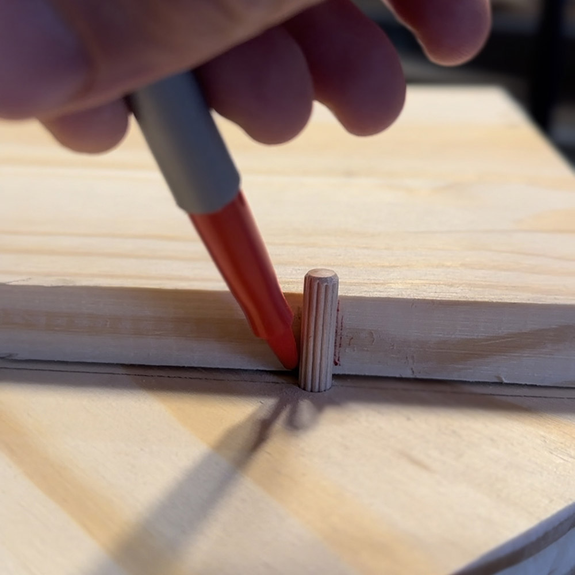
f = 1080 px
(1) Estimate the distance from the camera to the gray marker barrel @ x=186, y=143. (in inches) Round it.
Solution: 9 inches
(2) Find the real distance, not the image one, between the gray marker barrel @ x=186, y=143 and the wooden dowel @ x=318, y=330. (in inches) Round it.
Solution: 2 inches
(3) What's the spatial distance between the orange marker tip @ x=285, y=348 and the spot at pixel x=519, y=249, in inches? Round it.
Solution: 3 inches
(4) How far does the wooden dowel @ x=318, y=330 lie from the point of view of this shot, in inches? Round it.
Solution: 10 inches
(5) Give the depth of the orange marker tip @ x=285, y=348 relative to the camera. (in inches) Round it.
Solution: 10 inches
(6) Which is farther out, the spot at pixel x=196, y=20 or the spot at pixel x=41, y=224?
Solution: the spot at pixel x=41, y=224
